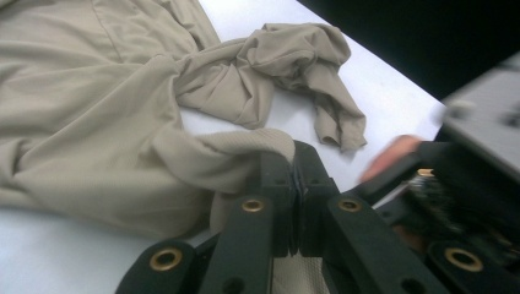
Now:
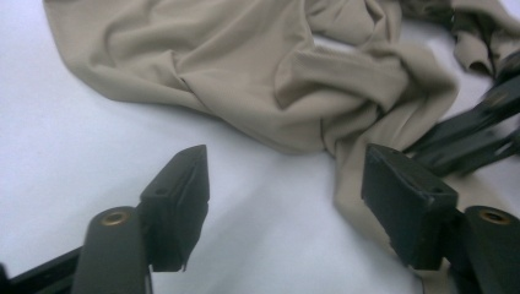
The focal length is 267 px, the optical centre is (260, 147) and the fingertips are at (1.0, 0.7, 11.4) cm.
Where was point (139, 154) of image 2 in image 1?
out of view
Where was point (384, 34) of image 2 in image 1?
[253, 112]
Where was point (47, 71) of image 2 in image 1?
out of view
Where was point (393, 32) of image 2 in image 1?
[261, 110]
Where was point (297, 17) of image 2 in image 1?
[166, 98]
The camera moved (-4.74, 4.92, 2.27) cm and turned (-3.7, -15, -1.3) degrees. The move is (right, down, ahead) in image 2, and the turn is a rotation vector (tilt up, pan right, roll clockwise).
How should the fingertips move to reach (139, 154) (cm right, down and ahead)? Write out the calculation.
Match in image 1: out of view, so can't triangulate
Depth: about 15.1 cm
Right of the camera = (x - centre x) * depth / focal length = (139 - 260) * 15.1 / 267 = -6.8 cm
Down from the camera = (y - centre y) * depth / focal length = (154 - 147) * 15.1 / 267 = 0.4 cm
From the fingertips = (right, down, depth) - fingertips = (-6.8, 0.4, 15.1) - (1.0, 0.7, 11.4) = (-7.8, -0.3, 3.7) cm
Is that point where the fingertips would close? no
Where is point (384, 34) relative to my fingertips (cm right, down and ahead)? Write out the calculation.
Match in image 1: (253, 112)
Lens distortion: small
Corrected for the turn = (253, 112) rotated by (3.7, 15, 1.3) degrees = (325, 94)
Parallax in y = 94 - 34 = 60 px
Pixels from centre = 94 - 147 = -53 px
Depth = (focal length * move down - pixels from centre * move ahead) / parallax = (267 * 4.92 - (-53) * 2.27) / 60 = (1313.64 - (-120.31)) / 60 = 1433.95 / 60 = 23.9 cm
Right of the camera = (x - centre x) * depth / focal length = (384 - 260) * 23.9 / 267 = 11.1 cm
Down from the camera = (y - centre y) * depth / focal length = (34 - 147) * 23.9 / 267 = -10.1 cm
From the fingertips = (right, down, depth) - fingertips = (11.1, -10.1, 23.9) - (1.0, 0.7, 11.4) = (10.1, -10.8, 12.5) cm
Is that point where the fingertips would close? no
